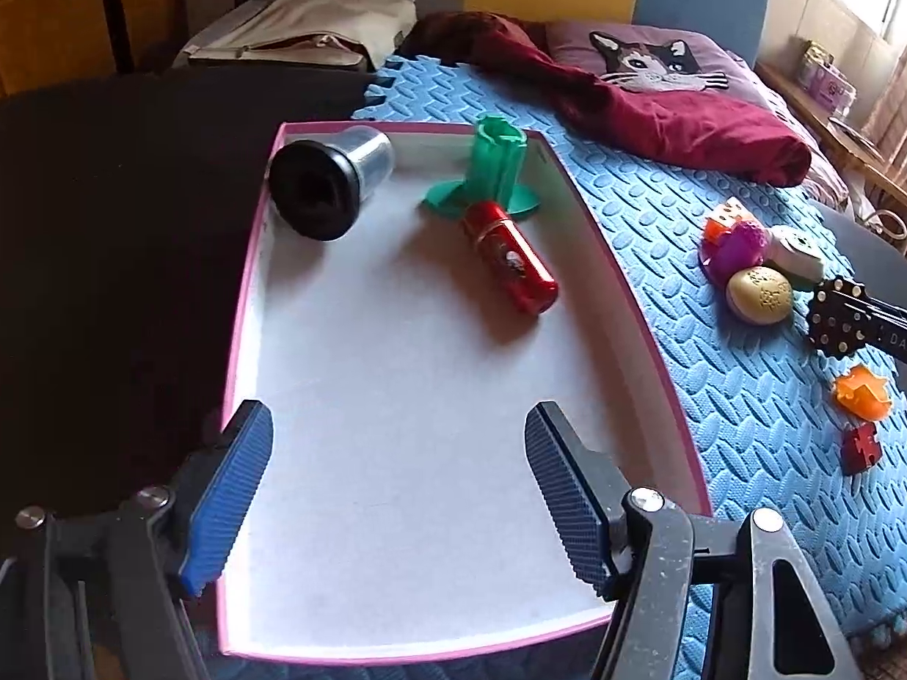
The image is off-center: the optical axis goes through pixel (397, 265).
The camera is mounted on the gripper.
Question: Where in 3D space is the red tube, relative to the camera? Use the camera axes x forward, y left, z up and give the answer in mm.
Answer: (245, -50, 34)

